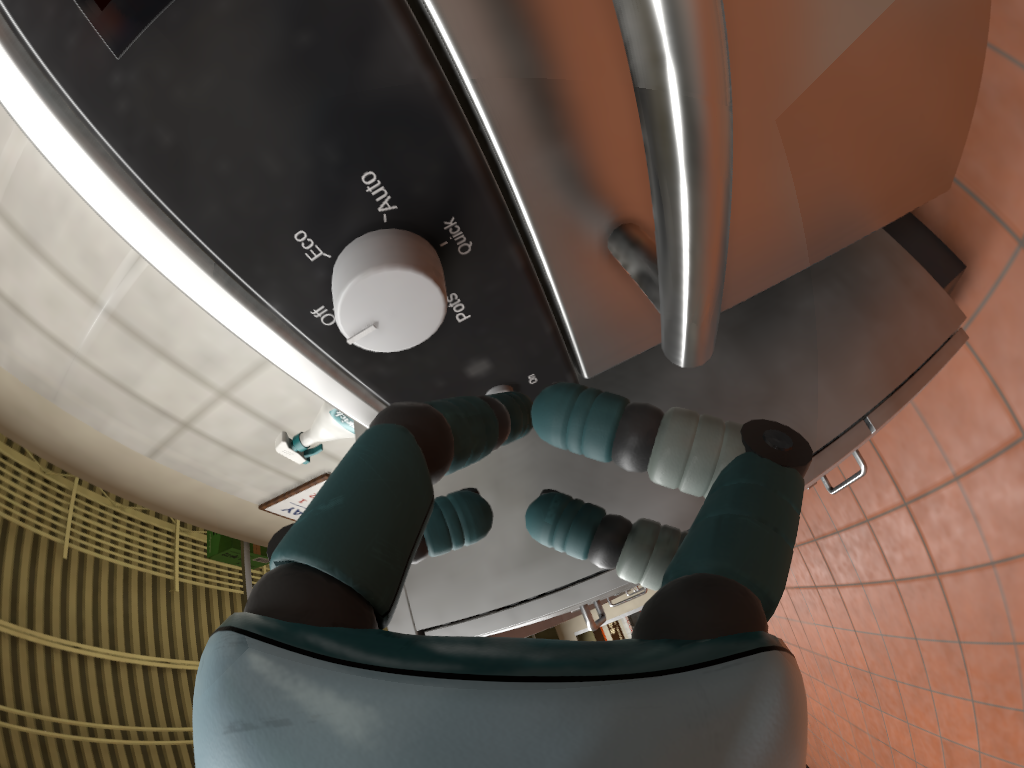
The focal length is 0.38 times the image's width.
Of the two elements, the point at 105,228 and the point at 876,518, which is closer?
the point at 105,228

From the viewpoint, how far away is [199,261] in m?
0.103

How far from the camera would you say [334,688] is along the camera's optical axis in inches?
0.99

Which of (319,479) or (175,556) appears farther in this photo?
(175,556)

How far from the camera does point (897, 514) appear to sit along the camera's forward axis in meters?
0.549

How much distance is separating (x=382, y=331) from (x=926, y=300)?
565 millimetres

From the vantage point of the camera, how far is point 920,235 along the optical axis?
300 mm

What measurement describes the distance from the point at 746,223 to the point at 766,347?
21.1cm

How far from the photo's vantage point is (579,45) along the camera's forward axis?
0.087 metres

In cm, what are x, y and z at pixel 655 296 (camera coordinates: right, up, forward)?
(5.2, 3.2, 13.4)

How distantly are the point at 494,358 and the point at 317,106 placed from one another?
0.442 ft

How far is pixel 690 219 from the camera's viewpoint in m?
0.083

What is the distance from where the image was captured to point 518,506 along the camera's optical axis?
0.343 m

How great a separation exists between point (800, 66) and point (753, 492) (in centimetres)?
18.5

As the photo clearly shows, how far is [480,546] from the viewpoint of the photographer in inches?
13.19

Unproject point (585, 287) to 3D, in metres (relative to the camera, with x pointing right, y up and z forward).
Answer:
(0.034, 0.045, 0.175)

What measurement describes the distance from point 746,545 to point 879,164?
0.296 m

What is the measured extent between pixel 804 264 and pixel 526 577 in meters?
0.332

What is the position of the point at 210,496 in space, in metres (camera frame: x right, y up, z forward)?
(-1.188, -0.443, 1.170)

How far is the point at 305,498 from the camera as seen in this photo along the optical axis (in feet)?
4.391

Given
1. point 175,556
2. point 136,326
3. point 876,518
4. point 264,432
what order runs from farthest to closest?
point 175,556, point 264,432, point 876,518, point 136,326

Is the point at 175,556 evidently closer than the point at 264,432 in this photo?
No

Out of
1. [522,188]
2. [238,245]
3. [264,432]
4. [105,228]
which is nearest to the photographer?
[238,245]
